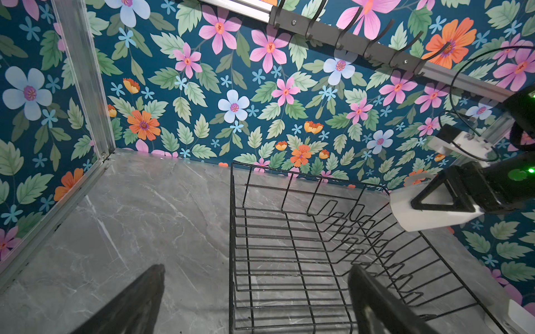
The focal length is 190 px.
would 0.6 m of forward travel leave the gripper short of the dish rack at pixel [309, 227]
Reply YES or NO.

NO

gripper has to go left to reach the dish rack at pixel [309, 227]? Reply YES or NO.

NO

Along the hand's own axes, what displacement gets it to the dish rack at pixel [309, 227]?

0.147 m to the right / 0.271 m down / 0.322 m forward

